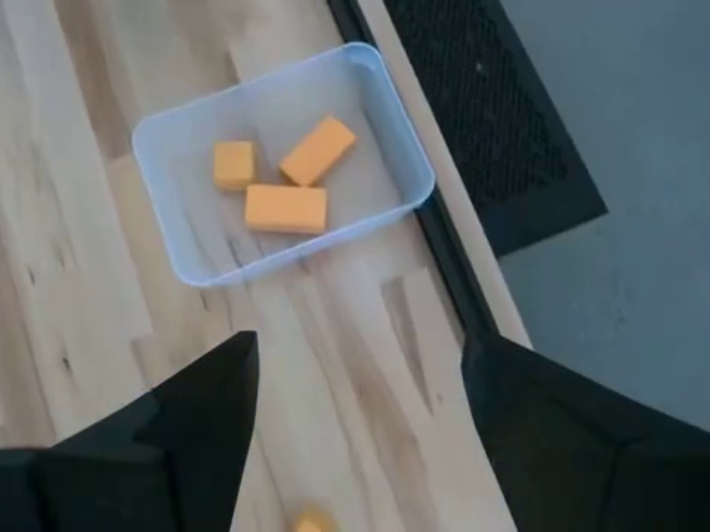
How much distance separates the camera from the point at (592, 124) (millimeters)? About 1352 mm.
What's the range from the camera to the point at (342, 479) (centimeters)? Close to 35.9 cm.
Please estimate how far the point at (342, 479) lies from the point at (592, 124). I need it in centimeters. I'd say 130.2 cm.
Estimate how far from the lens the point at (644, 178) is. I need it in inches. Looks like 52.7 in.
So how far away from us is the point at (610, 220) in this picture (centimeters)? 131.1 cm or so.
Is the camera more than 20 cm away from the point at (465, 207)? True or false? True.
